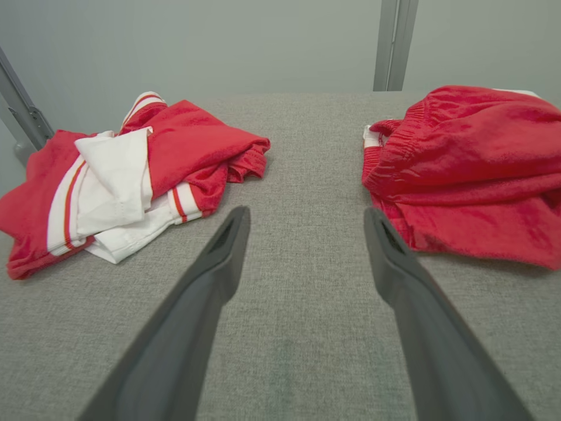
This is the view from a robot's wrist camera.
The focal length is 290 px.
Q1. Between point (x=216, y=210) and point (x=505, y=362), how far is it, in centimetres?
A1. Somewhere around 20.3 cm.

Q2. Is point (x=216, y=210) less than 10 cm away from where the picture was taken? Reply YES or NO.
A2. NO.

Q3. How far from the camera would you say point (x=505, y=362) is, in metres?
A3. Close to 0.136 m.

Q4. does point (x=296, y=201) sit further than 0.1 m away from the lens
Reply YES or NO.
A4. YES.

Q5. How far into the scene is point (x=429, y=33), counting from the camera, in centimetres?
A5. Point (x=429, y=33) sits about 58.4 cm away.

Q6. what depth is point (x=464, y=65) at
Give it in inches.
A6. Somewhere near 24.2 in.

